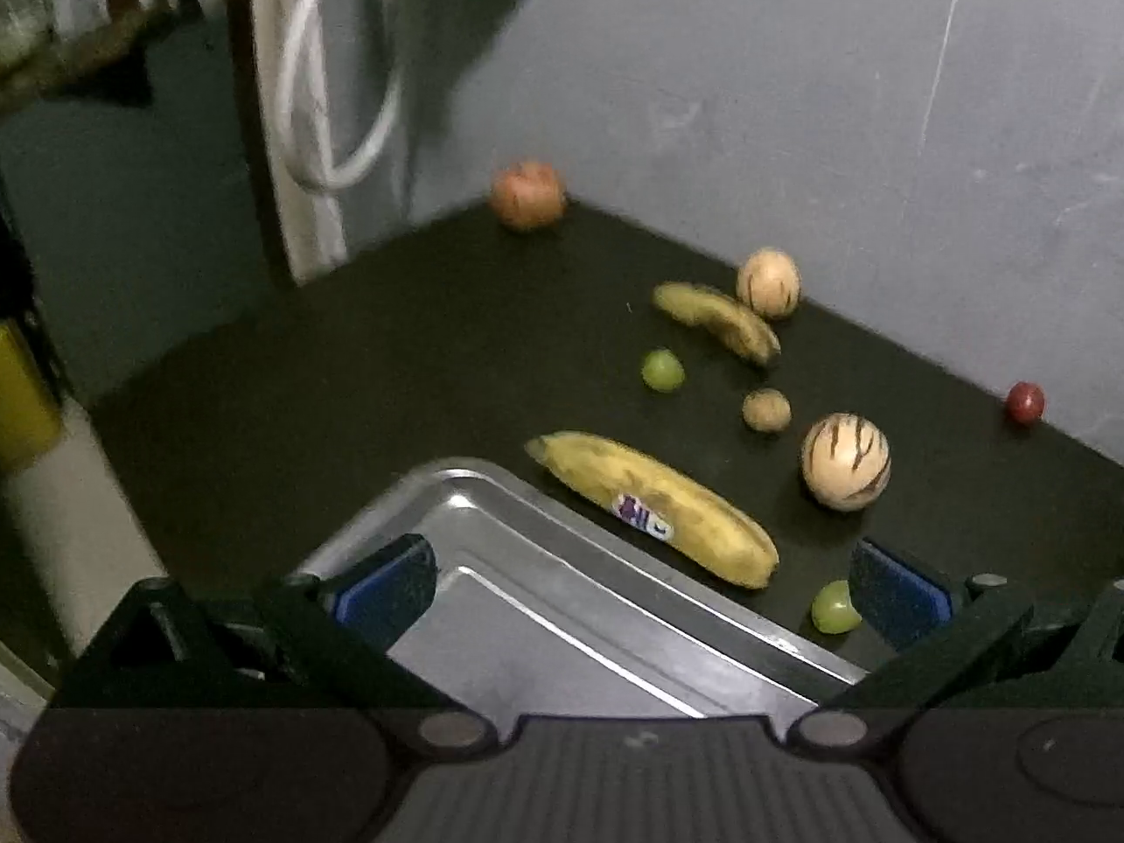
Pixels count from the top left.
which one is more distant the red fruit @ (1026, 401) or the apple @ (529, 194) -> It would be the apple.
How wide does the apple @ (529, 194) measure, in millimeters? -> 66 millimeters wide.
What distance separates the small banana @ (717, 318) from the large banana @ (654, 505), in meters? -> My estimate is 0.175 meters.
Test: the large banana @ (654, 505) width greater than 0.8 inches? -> Yes.
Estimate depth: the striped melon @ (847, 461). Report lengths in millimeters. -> Maybe 333 millimeters.
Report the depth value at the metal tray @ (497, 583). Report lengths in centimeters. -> About 30.5 centimeters from the camera.
